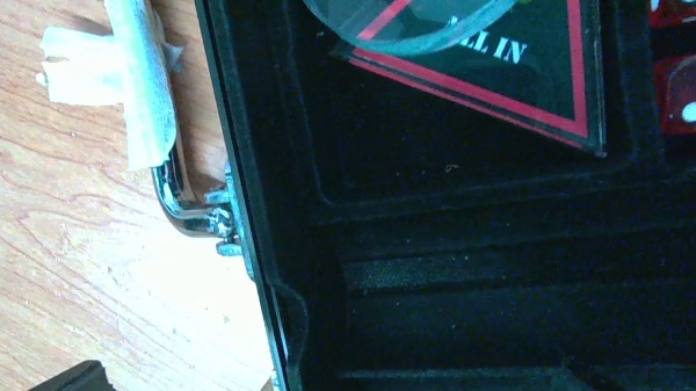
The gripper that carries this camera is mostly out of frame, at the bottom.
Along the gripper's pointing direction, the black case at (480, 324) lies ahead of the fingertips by 0.028 meters.
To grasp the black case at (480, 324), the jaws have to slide right.
